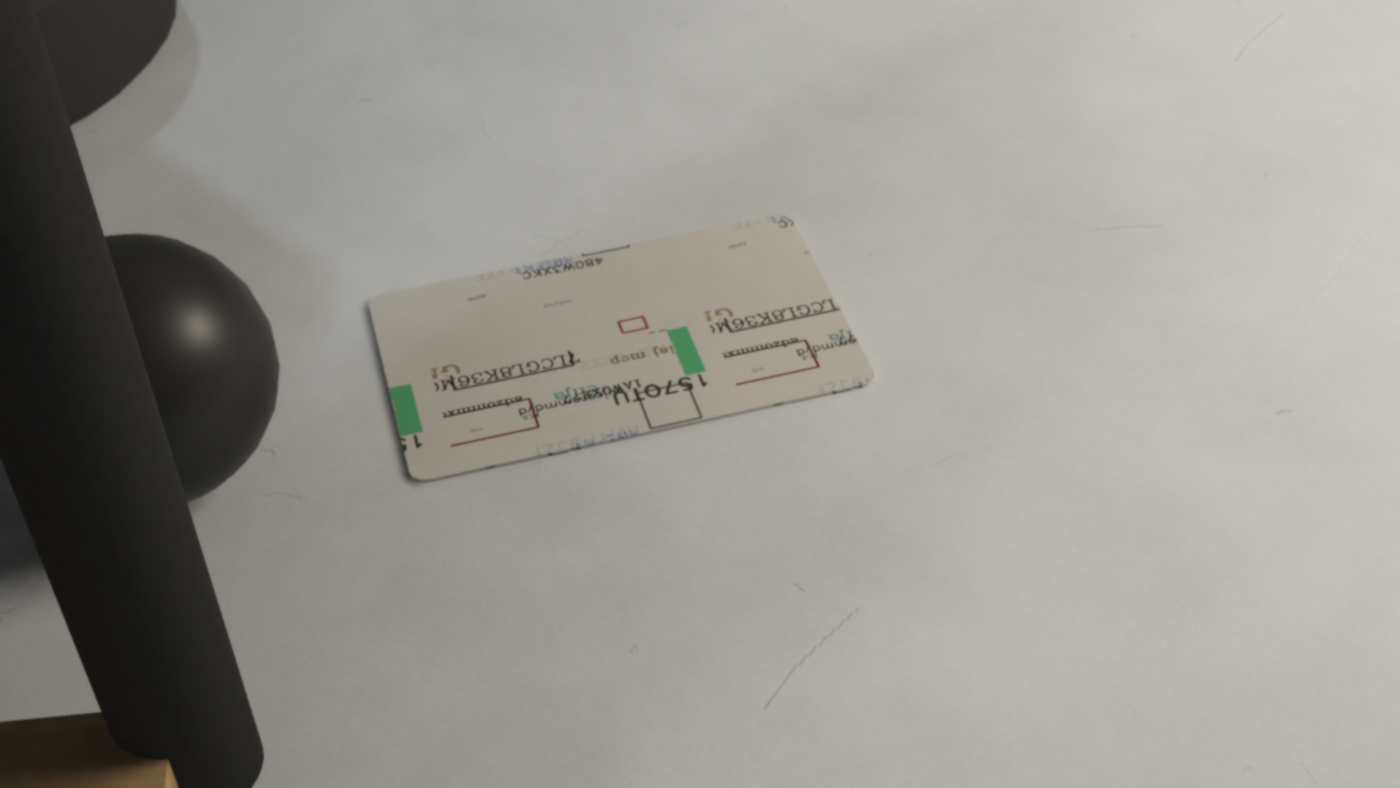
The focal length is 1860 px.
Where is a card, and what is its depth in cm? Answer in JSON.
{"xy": [610, 346], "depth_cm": 34.9}
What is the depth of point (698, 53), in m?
0.425
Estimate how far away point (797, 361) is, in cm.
34.4
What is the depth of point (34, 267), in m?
0.206
